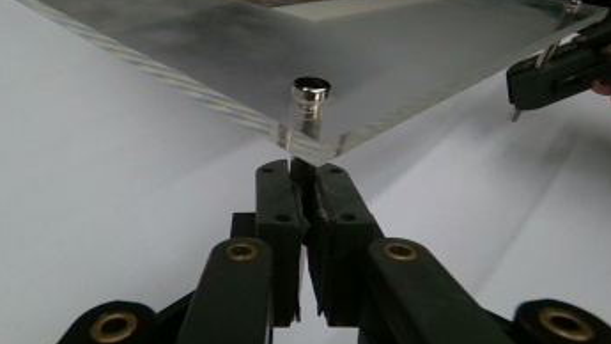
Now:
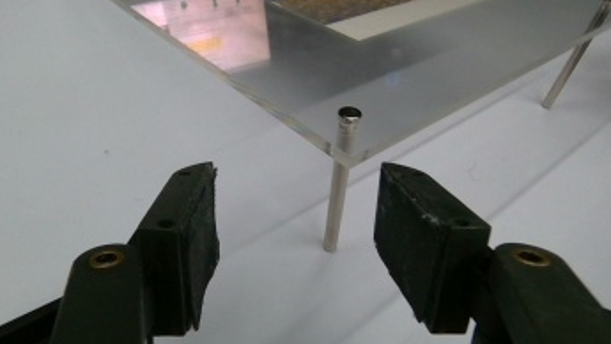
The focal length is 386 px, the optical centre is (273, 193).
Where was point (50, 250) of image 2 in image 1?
out of view
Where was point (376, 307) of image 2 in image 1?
hidden
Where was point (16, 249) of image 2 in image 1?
out of view
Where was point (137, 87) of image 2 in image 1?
out of view
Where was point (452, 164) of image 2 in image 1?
hidden
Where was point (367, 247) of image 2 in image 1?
hidden
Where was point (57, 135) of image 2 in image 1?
out of view
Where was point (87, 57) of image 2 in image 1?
out of view
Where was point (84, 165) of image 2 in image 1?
out of view
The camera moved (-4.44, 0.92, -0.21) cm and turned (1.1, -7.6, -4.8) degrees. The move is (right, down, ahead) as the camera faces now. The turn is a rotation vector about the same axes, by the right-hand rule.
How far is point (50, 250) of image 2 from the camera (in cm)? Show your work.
Same point in image 1: out of view, so can't triangulate
Estimated depth ≈ 15.5 cm
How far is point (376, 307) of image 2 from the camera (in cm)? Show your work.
Same point in image 1: hidden, so can't triangulate
Estimated depth ≈ 15.8 cm
